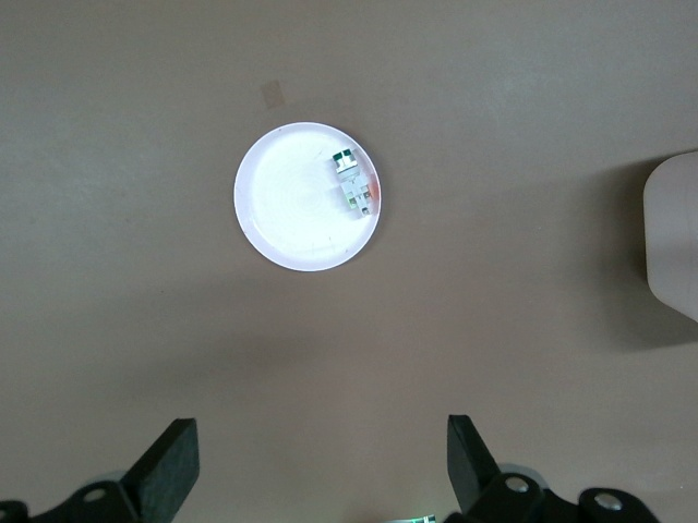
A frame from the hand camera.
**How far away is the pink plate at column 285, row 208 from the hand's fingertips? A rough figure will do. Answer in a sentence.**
Distance from the claw tips to the pink plate at column 285, row 208 is estimated at 42 centimetres.

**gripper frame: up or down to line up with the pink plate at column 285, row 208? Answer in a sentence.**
In the end effector's frame, the vertical direction toward the pink plate at column 285, row 208 is up.

